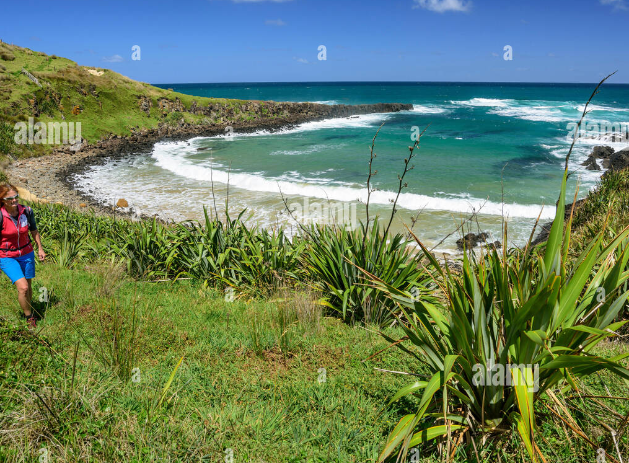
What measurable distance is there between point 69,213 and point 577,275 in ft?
39.6

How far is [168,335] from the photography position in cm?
439

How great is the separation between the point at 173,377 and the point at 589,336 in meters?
2.98

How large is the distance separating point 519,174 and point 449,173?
375 centimetres

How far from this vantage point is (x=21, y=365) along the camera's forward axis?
3.08 meters

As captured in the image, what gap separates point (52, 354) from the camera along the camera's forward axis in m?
3.34

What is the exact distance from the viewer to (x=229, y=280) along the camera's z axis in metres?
6.57

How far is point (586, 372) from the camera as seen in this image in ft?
7.17

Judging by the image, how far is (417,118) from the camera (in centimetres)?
5703

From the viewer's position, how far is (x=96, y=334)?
12.6ft

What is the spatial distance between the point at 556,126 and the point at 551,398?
2006 inches

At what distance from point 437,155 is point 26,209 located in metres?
27.0

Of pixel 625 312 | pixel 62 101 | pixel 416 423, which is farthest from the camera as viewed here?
pixel 62 101

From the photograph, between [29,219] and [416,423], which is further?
[29,219]

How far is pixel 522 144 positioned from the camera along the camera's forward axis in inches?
1331

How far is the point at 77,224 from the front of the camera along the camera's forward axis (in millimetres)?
10354

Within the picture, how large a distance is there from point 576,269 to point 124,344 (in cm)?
345

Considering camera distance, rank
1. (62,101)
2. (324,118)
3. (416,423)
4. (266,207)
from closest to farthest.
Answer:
(416,423), (266,207), (62,101), (324,118)

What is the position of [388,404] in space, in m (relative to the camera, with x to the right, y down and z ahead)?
(0.51, 1.19, 2.87)

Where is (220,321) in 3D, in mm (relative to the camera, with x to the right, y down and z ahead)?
(-1107, 1060, 4968)

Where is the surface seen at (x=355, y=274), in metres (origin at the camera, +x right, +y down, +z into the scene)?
(0.52, 0.55, 5.27)

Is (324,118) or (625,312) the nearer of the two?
(625,312)

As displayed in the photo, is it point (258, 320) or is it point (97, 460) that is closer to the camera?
point (97, 460)
